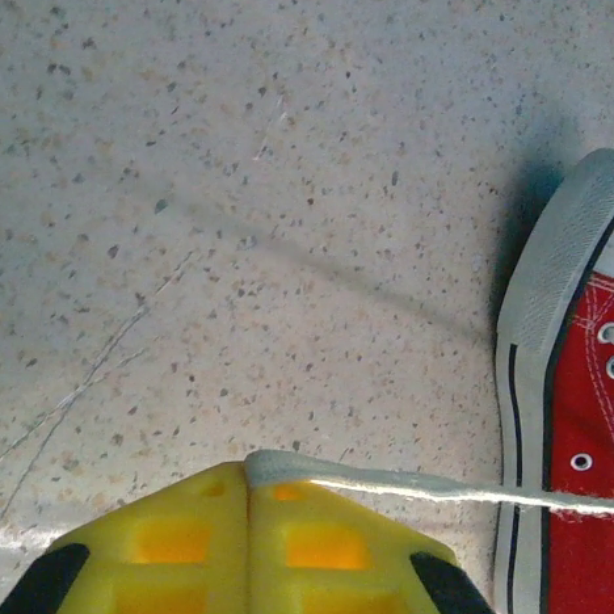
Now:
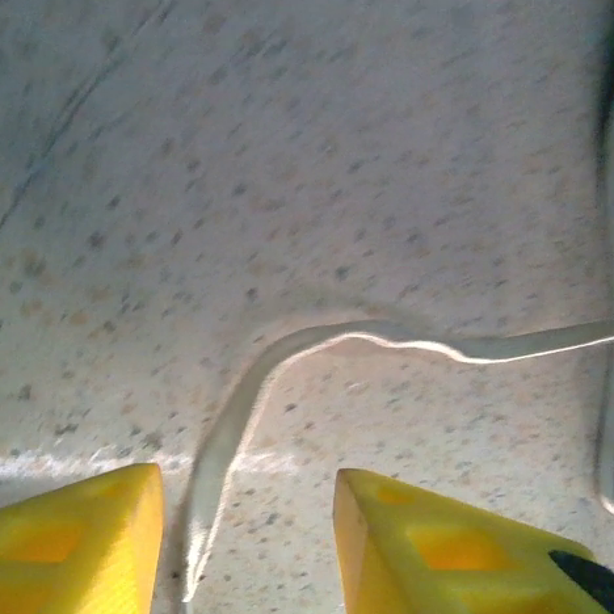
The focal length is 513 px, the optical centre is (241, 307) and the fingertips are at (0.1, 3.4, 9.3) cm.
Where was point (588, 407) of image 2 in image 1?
[485, 534]
